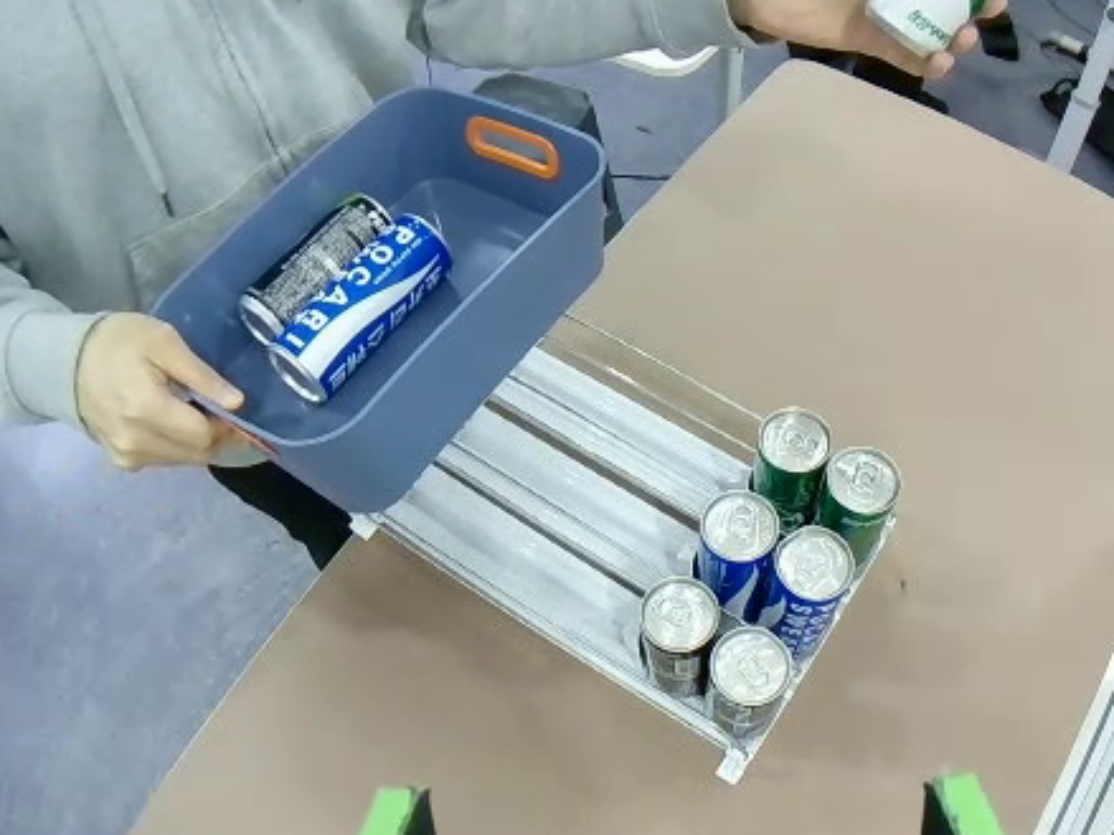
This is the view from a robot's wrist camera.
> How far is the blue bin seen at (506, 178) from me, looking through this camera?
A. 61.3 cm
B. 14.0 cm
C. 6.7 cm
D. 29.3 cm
A.
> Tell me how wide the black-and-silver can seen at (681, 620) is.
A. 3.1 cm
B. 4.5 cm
B.
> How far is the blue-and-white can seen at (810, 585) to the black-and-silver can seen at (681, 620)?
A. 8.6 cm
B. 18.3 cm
A.
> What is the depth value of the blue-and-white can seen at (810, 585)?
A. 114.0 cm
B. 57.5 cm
B.
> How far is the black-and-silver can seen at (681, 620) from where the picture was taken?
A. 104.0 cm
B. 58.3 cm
B.
